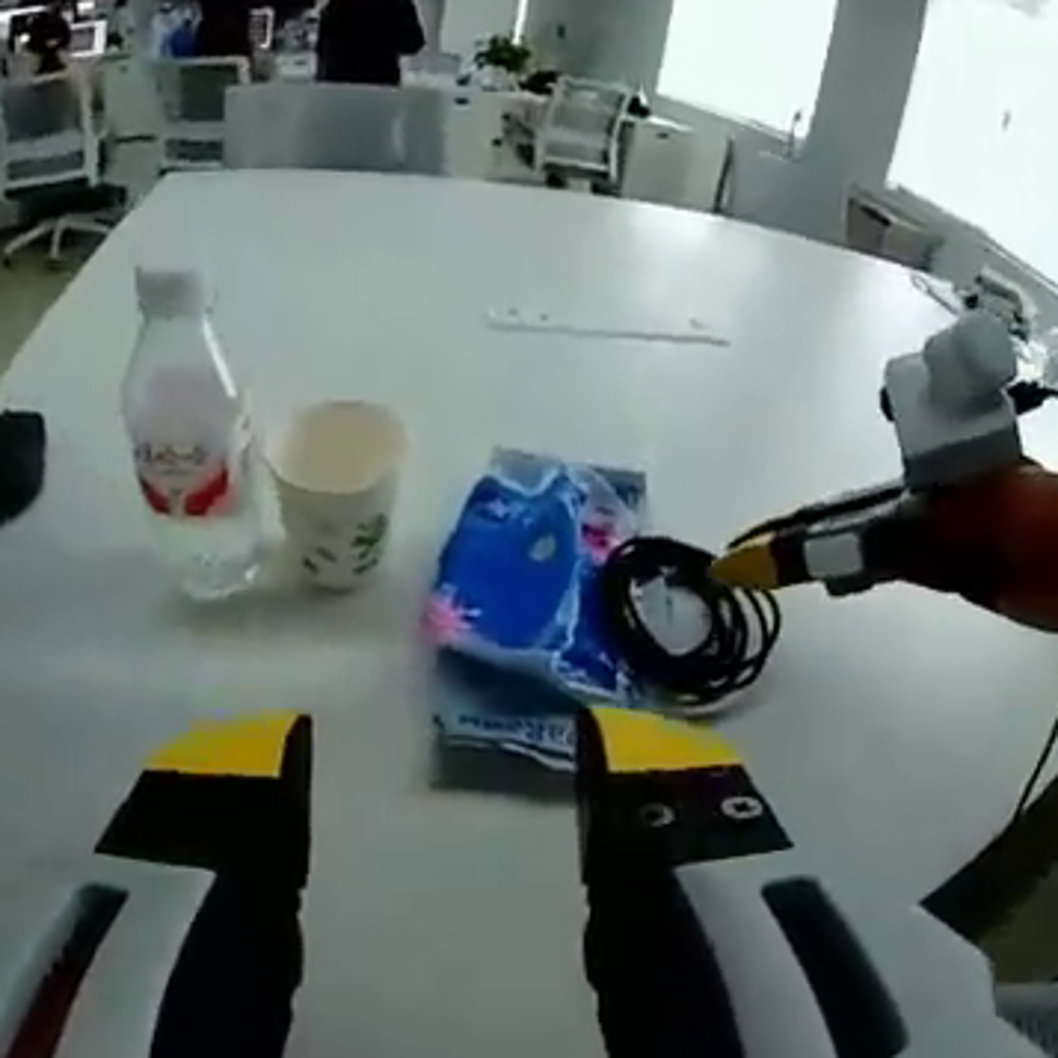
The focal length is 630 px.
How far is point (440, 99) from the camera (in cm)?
110.0
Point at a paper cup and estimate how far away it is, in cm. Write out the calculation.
Location: (339, 454)
Edge pixels: (337, 404), (337, 588)
Size in pixels = 588 − 404 = 184 px
True size ≈ 9.4 cm
Distance = focal length × true size ÷ size in pixels = 630 × 9.4 ÷ 184 = 32.2 cm
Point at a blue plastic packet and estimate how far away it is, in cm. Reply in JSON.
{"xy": [534, 534], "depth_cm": 33.5}
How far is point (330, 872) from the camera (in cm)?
20.3
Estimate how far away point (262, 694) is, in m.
0.265
